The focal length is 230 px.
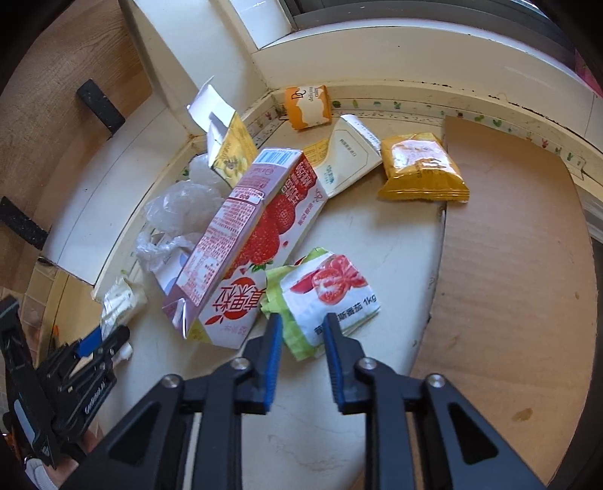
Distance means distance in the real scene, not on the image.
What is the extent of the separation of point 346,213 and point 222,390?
153 mm

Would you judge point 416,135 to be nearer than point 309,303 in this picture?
No

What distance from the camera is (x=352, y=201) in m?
0.18

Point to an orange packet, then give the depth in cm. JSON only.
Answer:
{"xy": [307, 107], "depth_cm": 21.8}

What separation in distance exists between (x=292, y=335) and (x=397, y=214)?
0.382ft

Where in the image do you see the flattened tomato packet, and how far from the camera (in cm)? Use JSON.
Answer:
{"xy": [324, 297], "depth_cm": 12.4}

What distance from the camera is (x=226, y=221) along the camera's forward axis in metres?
0.14

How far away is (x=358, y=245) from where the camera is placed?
0.538ft

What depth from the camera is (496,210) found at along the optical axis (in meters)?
0.12

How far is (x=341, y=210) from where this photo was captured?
18.2cm

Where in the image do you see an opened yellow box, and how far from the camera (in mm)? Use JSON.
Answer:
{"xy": [230, 147], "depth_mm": 162}

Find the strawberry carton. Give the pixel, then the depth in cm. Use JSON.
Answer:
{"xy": [249, 241], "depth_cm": 13.3}

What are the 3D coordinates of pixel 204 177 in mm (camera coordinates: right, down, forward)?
(-104, -87, 218)

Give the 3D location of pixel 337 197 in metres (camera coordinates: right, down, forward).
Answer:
(0.030, -0.052, 0.189)

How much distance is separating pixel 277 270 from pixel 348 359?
7.9 cm

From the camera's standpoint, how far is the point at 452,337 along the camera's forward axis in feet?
0.35

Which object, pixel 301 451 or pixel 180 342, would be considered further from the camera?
pixel 180 342

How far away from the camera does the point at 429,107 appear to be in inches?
7.56

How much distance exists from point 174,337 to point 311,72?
345 mm

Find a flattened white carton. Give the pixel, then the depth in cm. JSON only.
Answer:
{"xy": [351, 154], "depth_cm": 16.8}

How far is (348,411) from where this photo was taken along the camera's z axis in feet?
0.21

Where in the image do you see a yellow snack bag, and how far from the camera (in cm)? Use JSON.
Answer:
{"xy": [422, 169], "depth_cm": 13.8}

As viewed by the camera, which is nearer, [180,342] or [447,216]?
[447,216]
